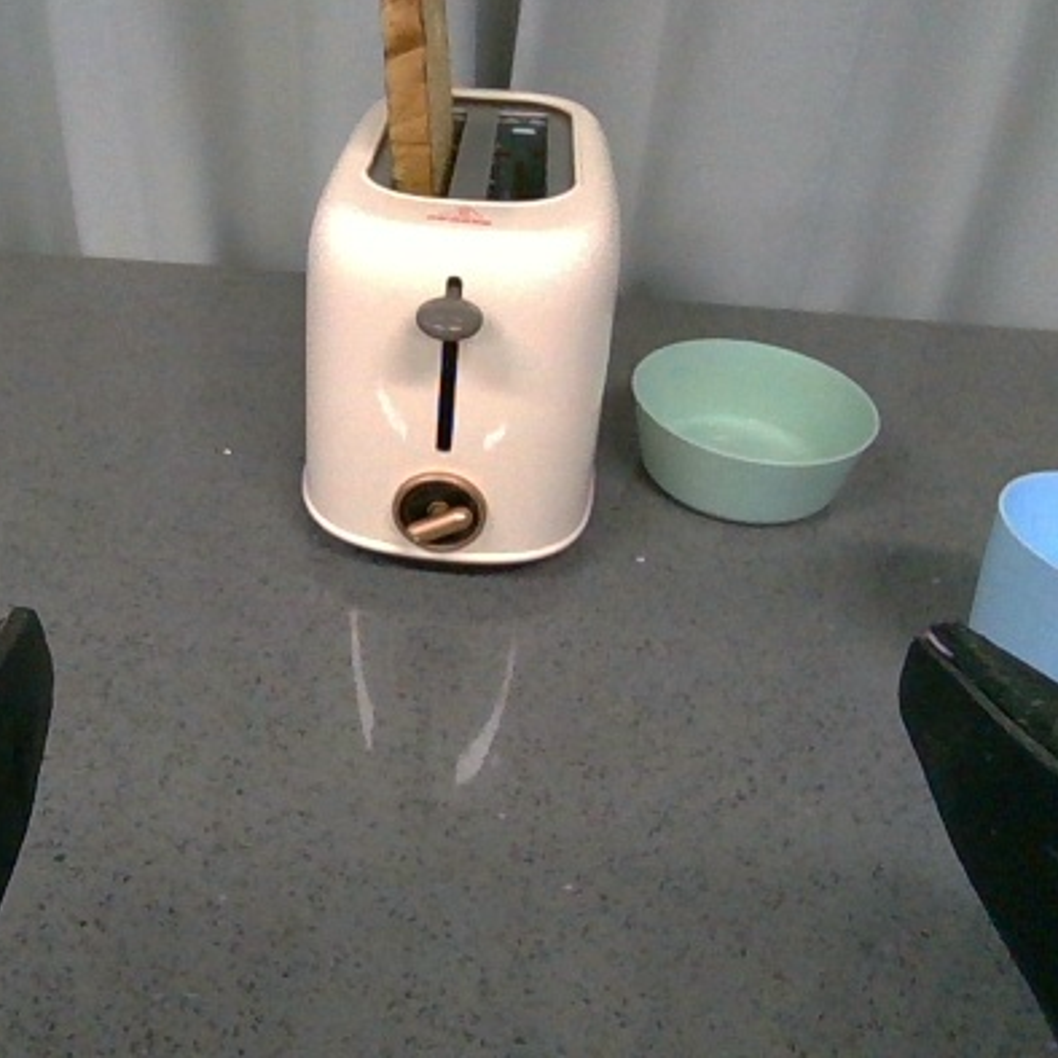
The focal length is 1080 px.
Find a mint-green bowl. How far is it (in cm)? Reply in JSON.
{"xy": [758, 428], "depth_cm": 58.8}
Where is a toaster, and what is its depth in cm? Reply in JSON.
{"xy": [460, 307], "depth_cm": 39.1}
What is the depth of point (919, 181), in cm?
68.3
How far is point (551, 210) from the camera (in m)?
0.421
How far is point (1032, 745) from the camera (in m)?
0.083
